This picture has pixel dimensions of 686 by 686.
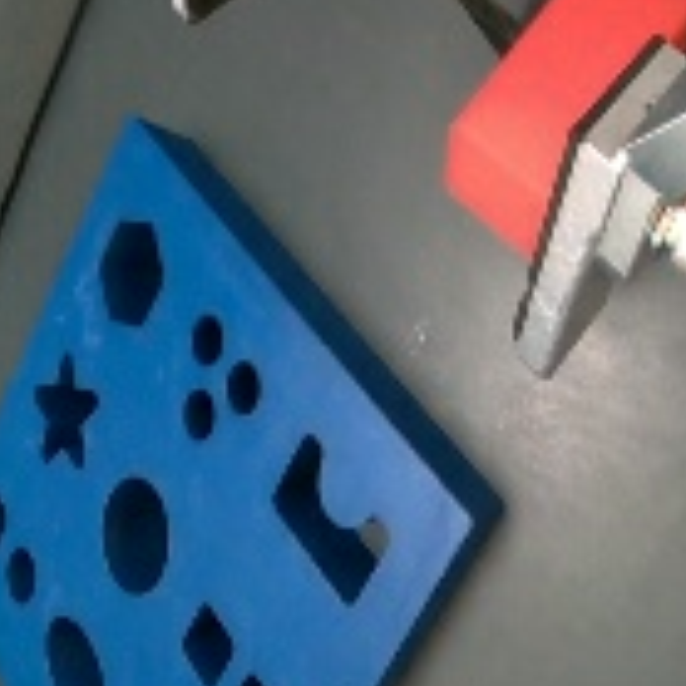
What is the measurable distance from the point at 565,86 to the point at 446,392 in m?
0.143

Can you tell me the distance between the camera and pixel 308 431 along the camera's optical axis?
0.339 m

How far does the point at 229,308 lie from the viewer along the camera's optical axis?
35.8 cm

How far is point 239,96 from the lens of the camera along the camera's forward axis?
41.9 cm

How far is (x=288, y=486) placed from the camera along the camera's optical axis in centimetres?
35.4

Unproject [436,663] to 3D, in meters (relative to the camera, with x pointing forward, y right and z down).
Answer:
(0.363, 0.043, 0.110)

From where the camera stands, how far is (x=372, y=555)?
14.71 inches

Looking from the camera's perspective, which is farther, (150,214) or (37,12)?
(37,12)

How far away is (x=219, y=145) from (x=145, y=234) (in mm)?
56

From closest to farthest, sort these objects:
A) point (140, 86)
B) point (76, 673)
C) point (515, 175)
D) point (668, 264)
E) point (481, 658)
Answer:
point (515, 175), point (668, 264), point (481, 658), point (76, 673), point (140, 86)

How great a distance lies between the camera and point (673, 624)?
319 millimetres

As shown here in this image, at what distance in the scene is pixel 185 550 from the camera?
1.203 ft

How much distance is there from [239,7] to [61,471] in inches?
8.32

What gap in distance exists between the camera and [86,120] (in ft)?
1.541

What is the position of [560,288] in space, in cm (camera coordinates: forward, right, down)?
(12.1, 3.4, -0.6)

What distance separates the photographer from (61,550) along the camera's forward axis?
1.318ft

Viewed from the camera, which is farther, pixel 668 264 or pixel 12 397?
pixel 12 397

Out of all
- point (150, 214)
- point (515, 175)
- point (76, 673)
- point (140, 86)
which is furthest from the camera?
point (140, 86)

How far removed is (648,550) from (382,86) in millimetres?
200

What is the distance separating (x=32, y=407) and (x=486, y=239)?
24.9cm

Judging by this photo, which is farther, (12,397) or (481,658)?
(12,397)

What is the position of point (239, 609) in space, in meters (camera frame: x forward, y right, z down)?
(0.352, -0.047, 0.090)

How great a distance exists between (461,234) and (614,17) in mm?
119
